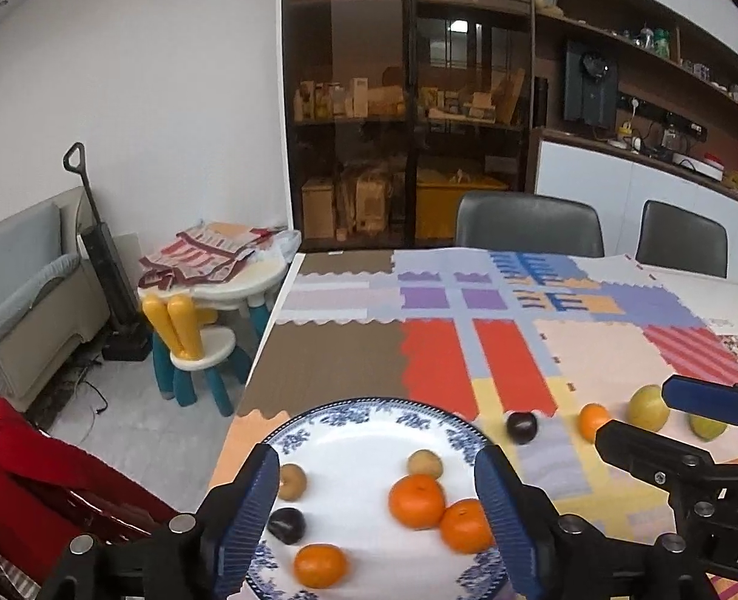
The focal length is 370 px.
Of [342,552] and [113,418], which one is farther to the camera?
[113,418]

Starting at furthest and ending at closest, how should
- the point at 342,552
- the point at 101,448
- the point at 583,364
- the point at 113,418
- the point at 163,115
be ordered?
1. the point at 163,115
2. the point at 113,418
3. the point at 101,448
4. the point at 583,364
5. the point at 342,552

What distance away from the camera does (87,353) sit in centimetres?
166.2

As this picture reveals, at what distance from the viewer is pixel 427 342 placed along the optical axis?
17.27 inches

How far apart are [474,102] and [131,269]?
5.934ft

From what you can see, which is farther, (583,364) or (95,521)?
(583,364)

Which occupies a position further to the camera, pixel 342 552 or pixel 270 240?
pixel 270 240

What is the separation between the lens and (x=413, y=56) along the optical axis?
1047 mm

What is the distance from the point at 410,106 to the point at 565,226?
2.232 ft

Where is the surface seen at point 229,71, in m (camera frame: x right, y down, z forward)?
(-0.586, -0.997, 1.303)

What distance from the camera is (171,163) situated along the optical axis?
4.848 feet

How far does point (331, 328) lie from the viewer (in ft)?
1.55

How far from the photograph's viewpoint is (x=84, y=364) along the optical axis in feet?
5.17

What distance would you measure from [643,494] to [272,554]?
0.31m

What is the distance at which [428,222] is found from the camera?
1.32m

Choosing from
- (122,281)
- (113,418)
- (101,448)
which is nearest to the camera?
(101,448)

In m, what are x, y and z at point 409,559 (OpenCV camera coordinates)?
(0.027, 0.171, 0.204)

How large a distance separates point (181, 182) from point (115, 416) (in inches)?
42.60

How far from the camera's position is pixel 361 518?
0.24 m

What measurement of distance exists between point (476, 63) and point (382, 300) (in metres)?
1.22

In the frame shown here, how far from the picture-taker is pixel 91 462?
293mm

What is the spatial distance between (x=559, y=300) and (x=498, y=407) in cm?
28.4

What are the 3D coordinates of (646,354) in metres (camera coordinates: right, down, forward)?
(0.382, 0.060, 0.407)
